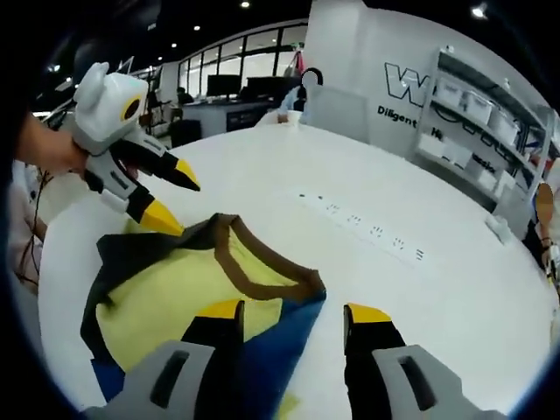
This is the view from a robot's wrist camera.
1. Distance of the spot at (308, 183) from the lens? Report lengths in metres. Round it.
I'd estimate 0.37 metres.
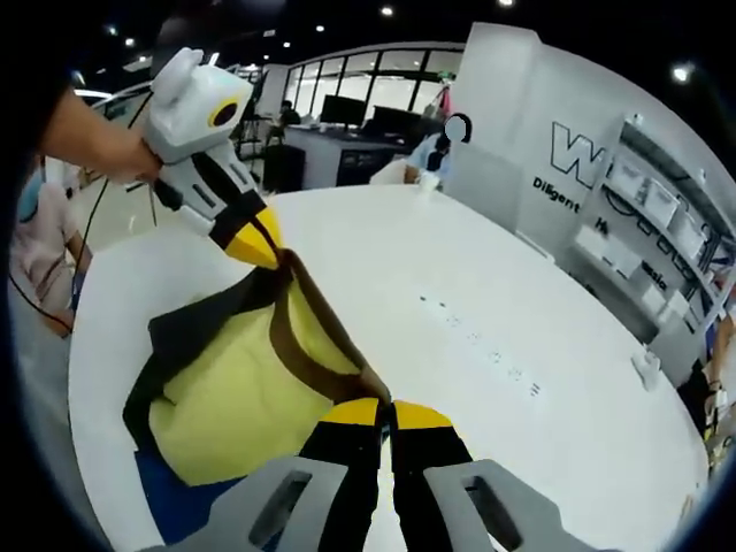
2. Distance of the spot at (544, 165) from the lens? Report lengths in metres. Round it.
I'd estimate 1.73 metres.
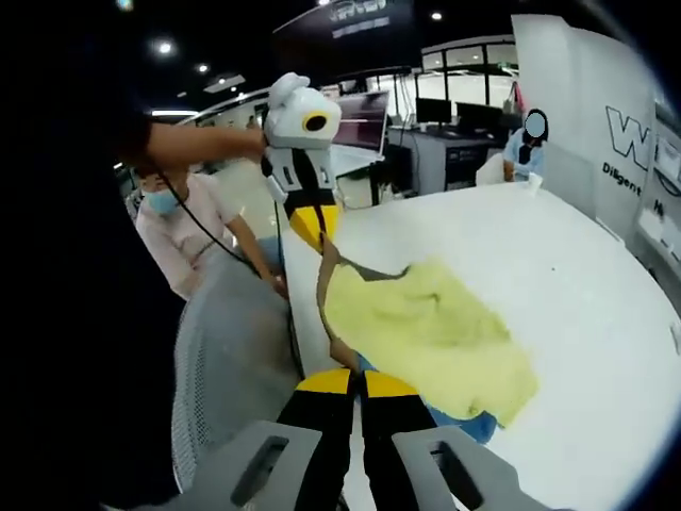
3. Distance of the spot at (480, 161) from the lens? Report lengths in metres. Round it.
I'd estimate 1.96 metres.
